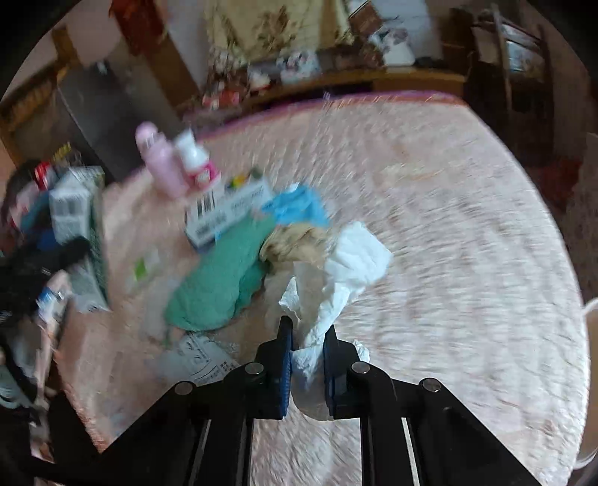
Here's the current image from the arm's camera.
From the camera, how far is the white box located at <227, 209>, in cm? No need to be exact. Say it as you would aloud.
Twenty-three centimetres
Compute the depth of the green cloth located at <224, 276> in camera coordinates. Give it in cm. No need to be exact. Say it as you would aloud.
Sixteen centimetres
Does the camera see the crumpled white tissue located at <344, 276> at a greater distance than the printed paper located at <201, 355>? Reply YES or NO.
NO
